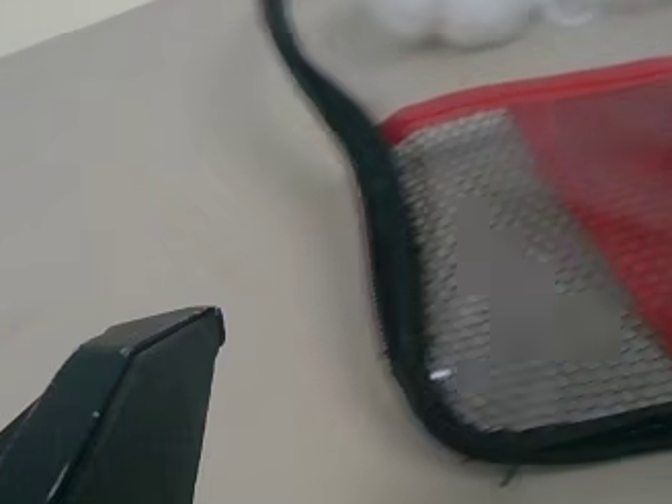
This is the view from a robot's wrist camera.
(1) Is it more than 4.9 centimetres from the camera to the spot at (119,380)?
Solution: yes
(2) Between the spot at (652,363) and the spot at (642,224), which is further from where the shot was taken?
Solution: the spot at (642,224)
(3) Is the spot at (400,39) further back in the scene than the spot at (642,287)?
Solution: yes
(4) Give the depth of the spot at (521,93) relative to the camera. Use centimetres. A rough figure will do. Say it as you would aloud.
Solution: twenty-three centimetres
